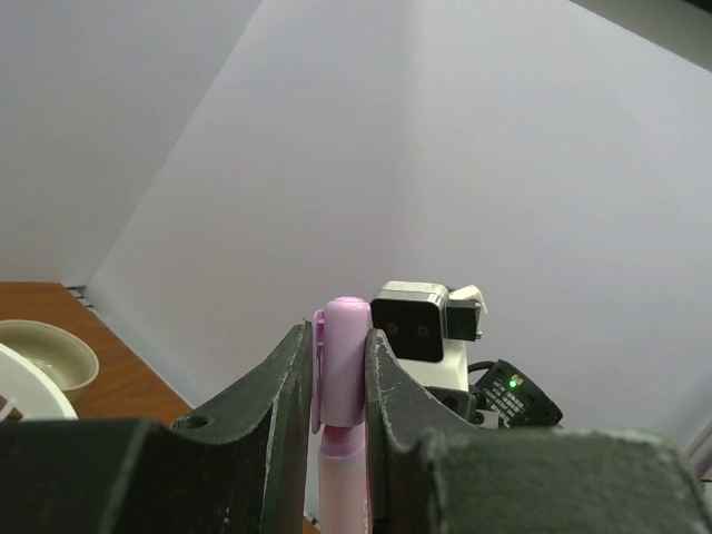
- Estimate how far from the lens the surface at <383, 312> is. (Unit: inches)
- Around 9.7 inches
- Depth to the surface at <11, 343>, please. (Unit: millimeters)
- Around 586 millimeters
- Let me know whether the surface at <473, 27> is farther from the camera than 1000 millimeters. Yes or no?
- No
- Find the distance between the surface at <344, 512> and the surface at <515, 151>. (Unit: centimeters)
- Around 67.1 centimeters
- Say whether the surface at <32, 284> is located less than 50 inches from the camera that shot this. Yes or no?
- Yes
